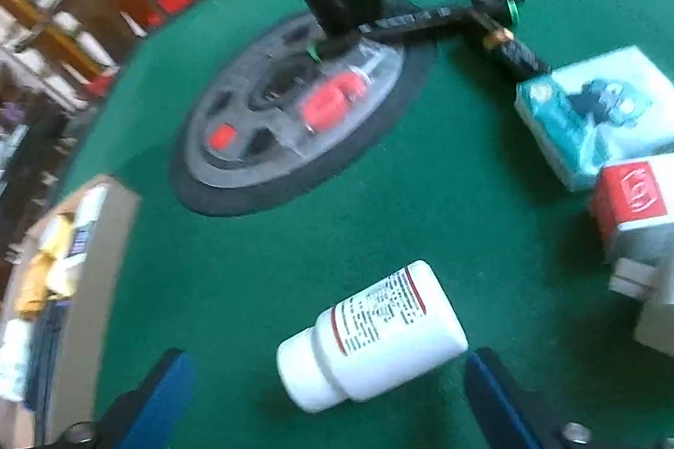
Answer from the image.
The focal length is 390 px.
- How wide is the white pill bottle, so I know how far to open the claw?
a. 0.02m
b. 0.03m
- b
